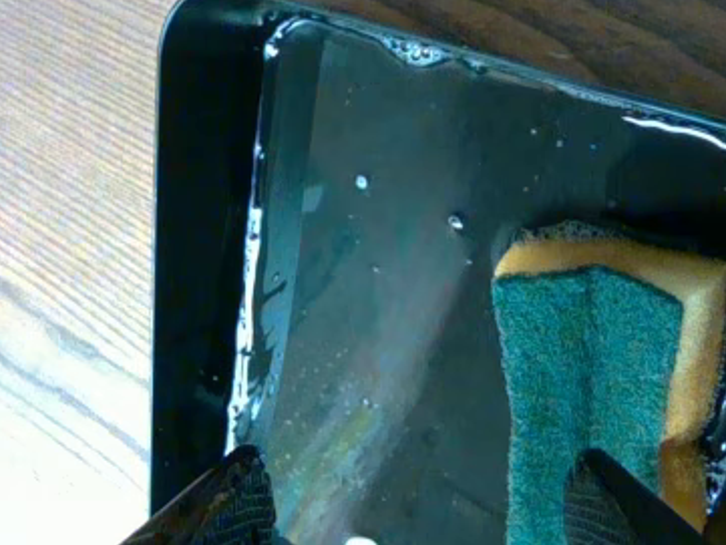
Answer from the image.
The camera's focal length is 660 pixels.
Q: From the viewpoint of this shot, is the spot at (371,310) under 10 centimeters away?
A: No.
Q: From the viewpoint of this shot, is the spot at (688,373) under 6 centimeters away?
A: No.
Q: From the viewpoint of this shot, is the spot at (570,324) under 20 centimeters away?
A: Yes.
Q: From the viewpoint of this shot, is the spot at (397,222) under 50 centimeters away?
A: Yes.
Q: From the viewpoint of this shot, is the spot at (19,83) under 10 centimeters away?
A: No.
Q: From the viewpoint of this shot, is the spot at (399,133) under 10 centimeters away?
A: No.
